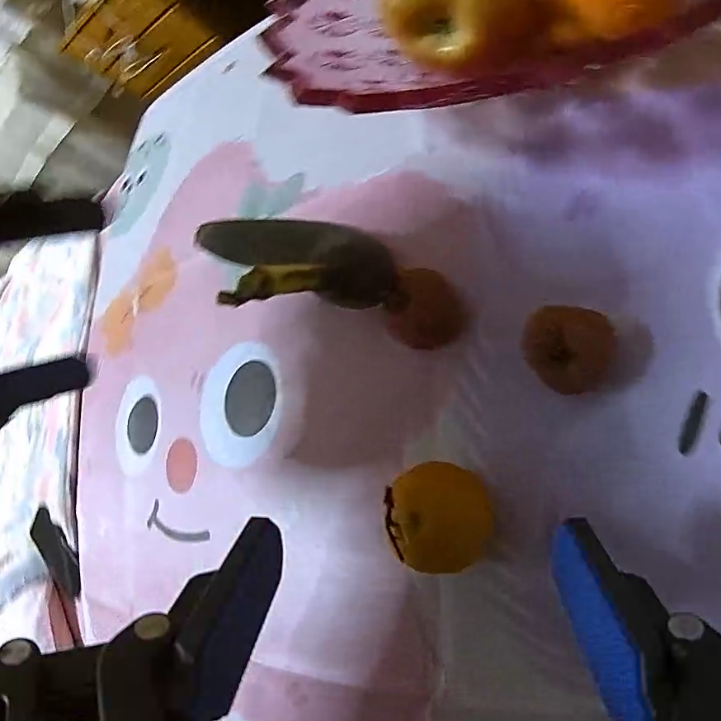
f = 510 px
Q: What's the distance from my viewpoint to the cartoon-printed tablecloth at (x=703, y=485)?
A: 15 cm.
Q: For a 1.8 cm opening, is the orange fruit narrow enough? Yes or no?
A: No.
